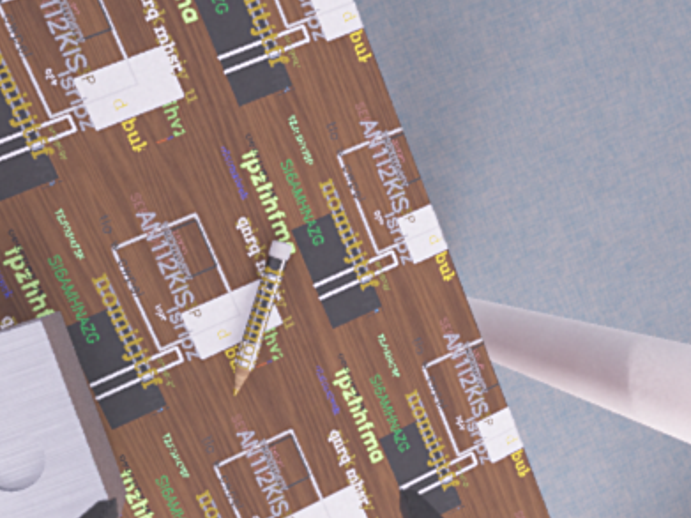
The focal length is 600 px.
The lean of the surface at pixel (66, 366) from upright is 1 degree.
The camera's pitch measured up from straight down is 14 degrees.
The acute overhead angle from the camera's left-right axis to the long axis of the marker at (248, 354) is 72 degrees.
